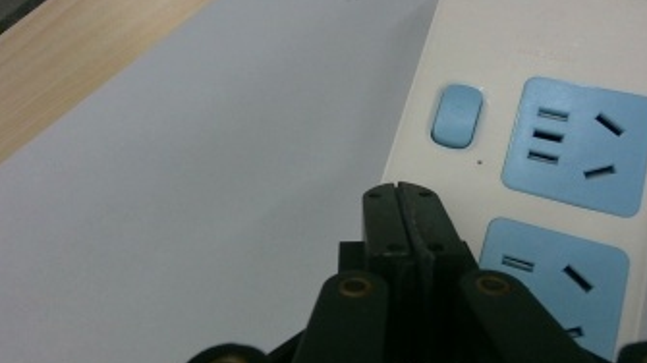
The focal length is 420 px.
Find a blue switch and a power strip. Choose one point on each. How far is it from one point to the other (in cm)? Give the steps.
Blue switch: pixel (460, 99), depth ≈ 12.0 cm
Power strip: pixel (535, 132), depth ≈ 11.5 cm
Gap in the image plane ≈ 2.2 cm
Depth gap = 12.0 - 11.5 = 0.5 cm
Straight-line distance = √(gap in the image plane² + depth gap²) = √(2.2² + 0.5²) = 2.3 cm
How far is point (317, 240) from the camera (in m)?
0.150
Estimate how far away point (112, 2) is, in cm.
23.2
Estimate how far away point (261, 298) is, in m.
0.147
